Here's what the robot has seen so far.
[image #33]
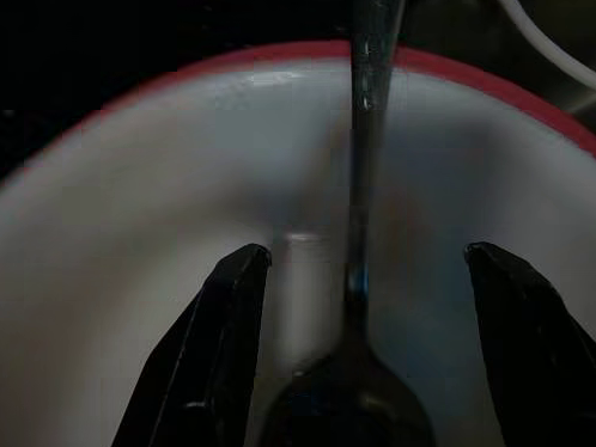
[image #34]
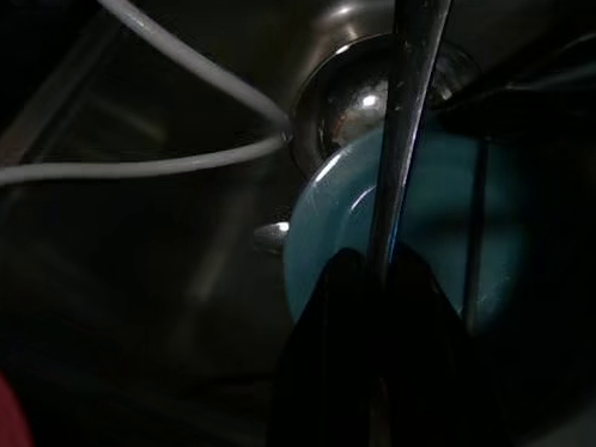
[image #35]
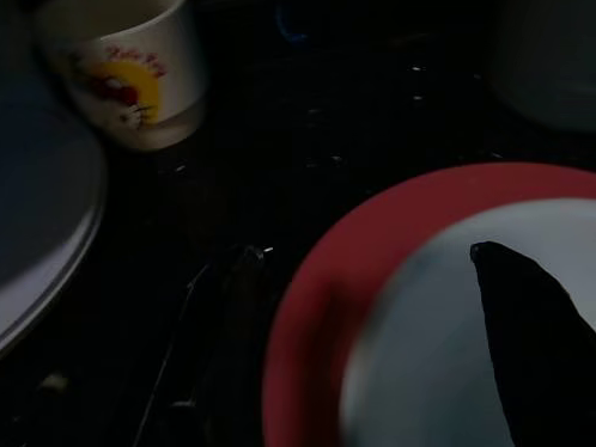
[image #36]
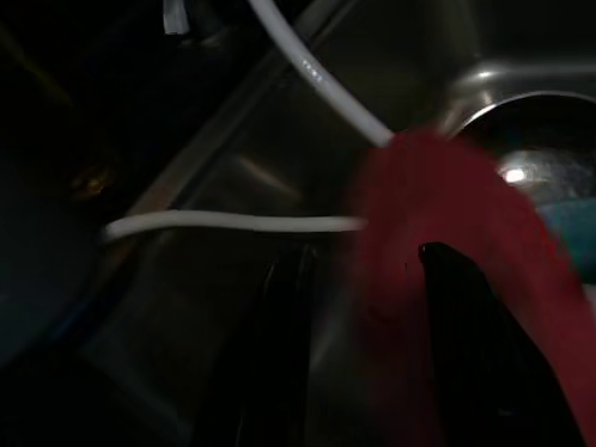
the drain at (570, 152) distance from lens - 14.4in
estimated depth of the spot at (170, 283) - 12.1in
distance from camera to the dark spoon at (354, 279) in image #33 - 4.9in
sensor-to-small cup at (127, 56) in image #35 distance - 10.1in
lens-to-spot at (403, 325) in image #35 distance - 5.8in
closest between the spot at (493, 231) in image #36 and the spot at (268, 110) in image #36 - The spot at (493, 231) in image #36
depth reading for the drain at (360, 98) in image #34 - 16.7in
